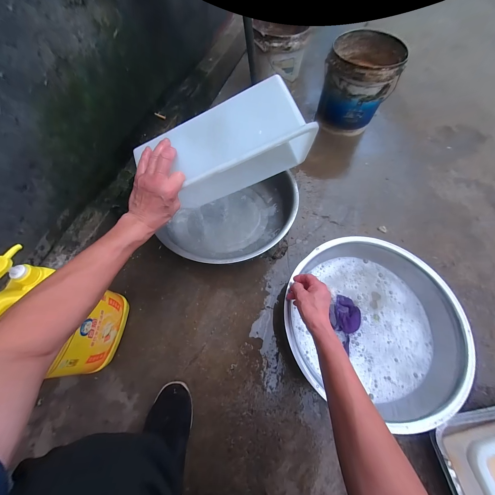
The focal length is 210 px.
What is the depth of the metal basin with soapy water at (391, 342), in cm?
53.7
